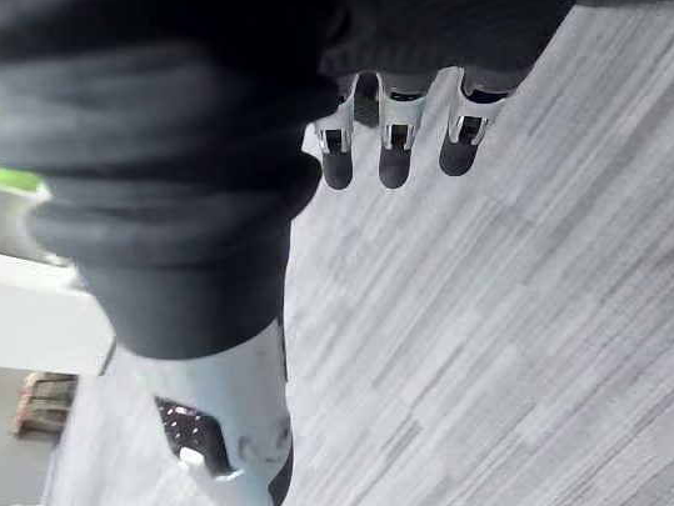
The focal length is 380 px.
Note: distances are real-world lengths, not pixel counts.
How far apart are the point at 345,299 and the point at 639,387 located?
2.323 feet

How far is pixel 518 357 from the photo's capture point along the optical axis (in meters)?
0.64

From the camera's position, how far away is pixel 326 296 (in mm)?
1170

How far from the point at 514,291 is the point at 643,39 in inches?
18.67

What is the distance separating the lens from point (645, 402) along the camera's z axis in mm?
483

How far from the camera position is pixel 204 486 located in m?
0.07

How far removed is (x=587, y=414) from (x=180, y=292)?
657 millimetres

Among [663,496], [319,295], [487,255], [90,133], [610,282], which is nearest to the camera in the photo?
[90,133]

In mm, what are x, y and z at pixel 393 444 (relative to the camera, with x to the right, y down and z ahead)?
(120, 408, 801)

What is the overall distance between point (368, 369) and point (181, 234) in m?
0.93

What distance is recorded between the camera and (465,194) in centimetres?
83.4

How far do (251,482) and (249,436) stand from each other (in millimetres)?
10

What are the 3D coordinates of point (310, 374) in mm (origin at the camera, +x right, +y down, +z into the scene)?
(-78, 361, 1120)

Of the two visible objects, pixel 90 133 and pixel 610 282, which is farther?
pixel 610 282

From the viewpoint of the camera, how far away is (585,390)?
0.54m

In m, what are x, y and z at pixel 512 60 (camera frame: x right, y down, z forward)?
(0.038, -0.042, 0.082)

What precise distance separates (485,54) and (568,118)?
0.76 metres

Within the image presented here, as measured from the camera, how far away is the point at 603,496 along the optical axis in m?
0.49

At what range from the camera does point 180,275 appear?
47 millimetres

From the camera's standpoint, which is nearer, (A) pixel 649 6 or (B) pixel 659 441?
(B) pixel 659 441

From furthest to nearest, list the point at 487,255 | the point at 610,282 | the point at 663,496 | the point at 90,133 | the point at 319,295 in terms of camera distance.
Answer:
1. the point at 319,295
2. the point at 487,255
3. the point at 610,282
4. the point at 663,496
5. the point at 90,133

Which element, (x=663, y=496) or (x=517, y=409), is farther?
(x=517, y=409)

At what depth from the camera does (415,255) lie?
2.978 feet
